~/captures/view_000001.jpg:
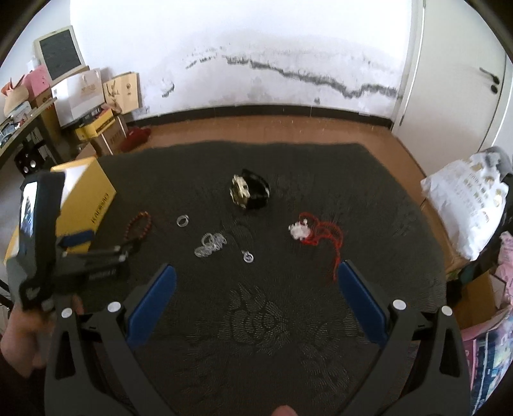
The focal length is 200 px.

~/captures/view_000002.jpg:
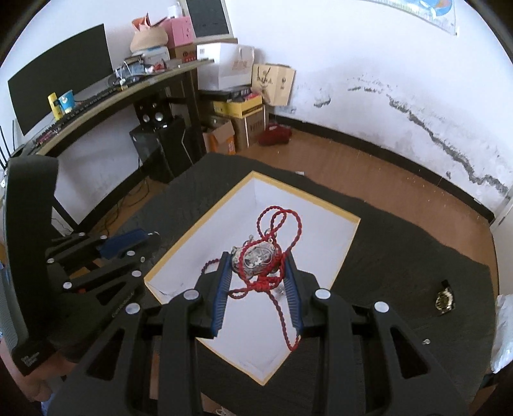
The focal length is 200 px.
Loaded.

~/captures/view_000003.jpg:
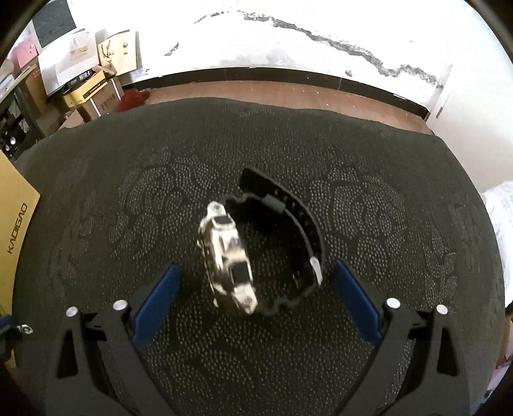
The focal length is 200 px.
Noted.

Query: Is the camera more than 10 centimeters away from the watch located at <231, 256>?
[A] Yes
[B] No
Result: B
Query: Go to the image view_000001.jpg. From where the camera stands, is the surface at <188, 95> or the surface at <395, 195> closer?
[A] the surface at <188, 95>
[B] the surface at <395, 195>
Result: B
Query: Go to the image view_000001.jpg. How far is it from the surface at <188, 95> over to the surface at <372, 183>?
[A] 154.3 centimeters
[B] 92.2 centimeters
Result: A
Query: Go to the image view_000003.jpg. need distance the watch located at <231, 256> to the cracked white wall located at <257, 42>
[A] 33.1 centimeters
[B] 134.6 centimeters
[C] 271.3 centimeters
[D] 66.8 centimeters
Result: B
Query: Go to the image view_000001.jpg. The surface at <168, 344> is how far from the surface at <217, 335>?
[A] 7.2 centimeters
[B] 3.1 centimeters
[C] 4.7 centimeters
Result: A
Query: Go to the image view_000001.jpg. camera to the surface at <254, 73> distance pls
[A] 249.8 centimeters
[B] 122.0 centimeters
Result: B
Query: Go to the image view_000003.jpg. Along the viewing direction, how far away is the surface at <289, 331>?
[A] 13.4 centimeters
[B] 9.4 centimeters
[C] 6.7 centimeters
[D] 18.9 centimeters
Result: B
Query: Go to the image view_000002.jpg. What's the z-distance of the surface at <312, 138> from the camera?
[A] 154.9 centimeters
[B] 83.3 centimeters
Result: A
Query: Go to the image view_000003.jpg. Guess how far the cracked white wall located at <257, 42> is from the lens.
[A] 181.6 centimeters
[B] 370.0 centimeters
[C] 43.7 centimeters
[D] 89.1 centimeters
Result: D
